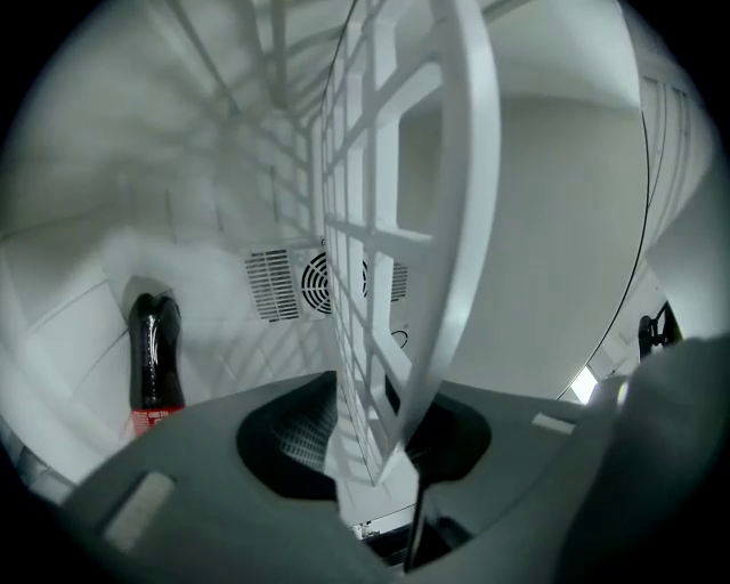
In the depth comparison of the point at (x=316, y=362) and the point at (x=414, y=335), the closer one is the point at (x=316, y=362).
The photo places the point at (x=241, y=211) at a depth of 5.5 in.
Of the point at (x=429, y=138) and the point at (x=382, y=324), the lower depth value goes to the point at (x=382, y=324).
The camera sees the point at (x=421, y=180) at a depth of 7.0 in.
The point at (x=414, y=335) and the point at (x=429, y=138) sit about 11.2 in from each other.
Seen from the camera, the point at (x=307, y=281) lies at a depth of 7.6 in.
